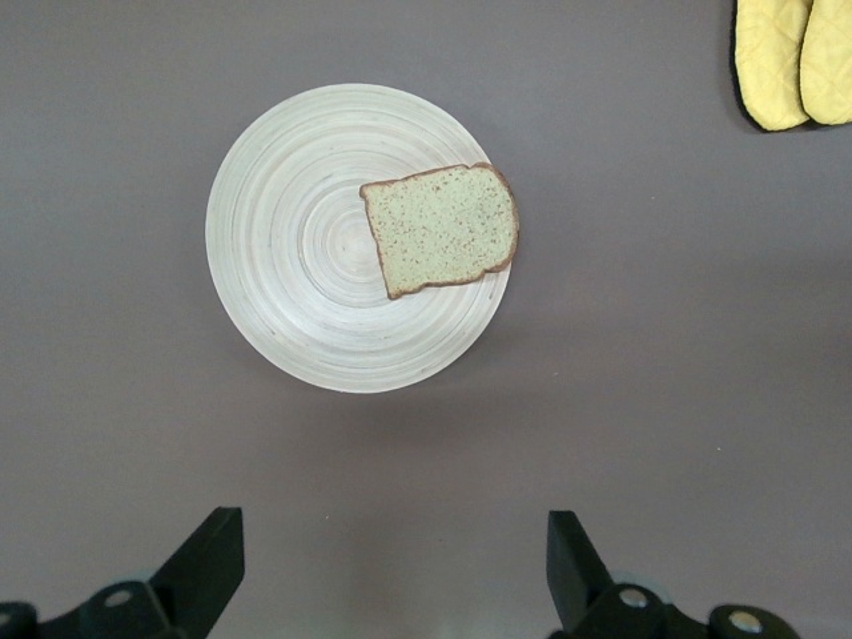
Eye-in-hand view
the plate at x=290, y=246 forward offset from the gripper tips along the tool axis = 375 millimetres.
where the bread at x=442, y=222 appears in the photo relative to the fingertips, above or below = Above.
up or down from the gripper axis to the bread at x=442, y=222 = Up.
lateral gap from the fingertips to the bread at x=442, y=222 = 22 millimetres right.
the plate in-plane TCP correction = 133 millimetres left, 110 millimetres up.
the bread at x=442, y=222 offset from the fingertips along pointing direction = 341 millimetres.
